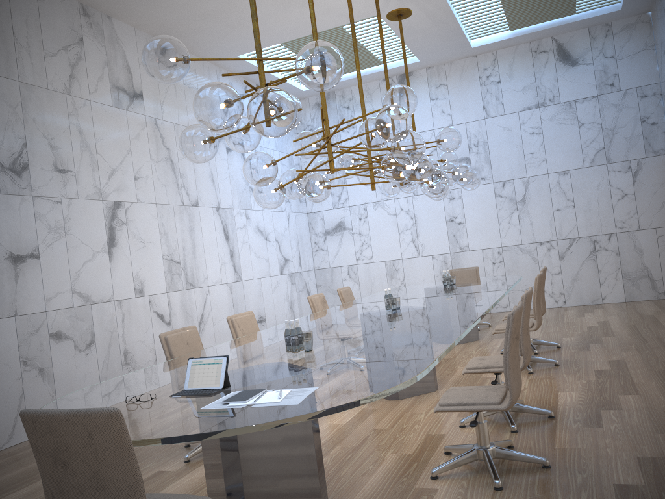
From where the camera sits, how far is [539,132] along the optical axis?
10781 mm

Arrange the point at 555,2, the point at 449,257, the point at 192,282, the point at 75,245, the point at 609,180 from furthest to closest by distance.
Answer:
the point at 449,257
the point at 609,180
the point at 555,2
the point at 192,282
the point at 75,245

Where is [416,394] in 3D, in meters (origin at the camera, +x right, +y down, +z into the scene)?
(0.82, 1.40, 5.58)

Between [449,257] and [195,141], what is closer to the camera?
[195,141]

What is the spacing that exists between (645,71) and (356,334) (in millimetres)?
8710

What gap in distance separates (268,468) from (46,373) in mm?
4113

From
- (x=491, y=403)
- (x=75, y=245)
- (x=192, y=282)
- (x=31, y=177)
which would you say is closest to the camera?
(x=491, y=403)

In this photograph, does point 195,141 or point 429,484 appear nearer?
point 429,484

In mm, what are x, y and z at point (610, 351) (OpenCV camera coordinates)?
(3105, 1144, 6442)

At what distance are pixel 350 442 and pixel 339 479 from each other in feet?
2.43

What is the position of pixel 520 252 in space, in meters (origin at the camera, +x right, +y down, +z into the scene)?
(3.58, 0.06, 10.98)

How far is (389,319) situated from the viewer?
496cm

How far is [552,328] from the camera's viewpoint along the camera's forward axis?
8.51 metres

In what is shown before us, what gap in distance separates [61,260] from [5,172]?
1103 millimetres

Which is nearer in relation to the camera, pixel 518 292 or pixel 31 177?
pixel 31 177

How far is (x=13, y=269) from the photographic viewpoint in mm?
5874

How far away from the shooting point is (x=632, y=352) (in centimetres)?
627

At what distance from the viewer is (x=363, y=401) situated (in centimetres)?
233

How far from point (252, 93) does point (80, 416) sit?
7.47 ft

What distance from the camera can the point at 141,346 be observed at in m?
7.44

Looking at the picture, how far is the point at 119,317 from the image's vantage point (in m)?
7.14

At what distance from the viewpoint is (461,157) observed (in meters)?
11.3

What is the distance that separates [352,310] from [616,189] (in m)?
6.58
